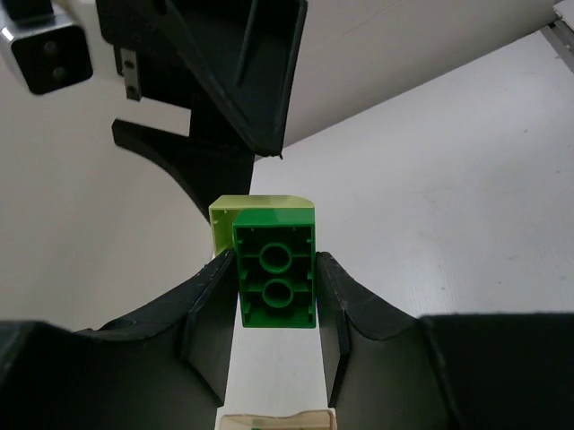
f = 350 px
Determine whether the spot at (103, 202) or the spot at (196, 153) is closer to the camera.
Answer: The spot at (196, 153).
What's the camera's distance to the spot at (308, 412)?
Answer: Roughly 44.0 centimetres.
The spot at (265, 30) vs the spot at (370, 244): is the first one nearer the camera?
Answer: Yep.
dist the spot at (409, 33) to the spot at (308, 412)?
Answer: Roughly 68.0 centimetres.
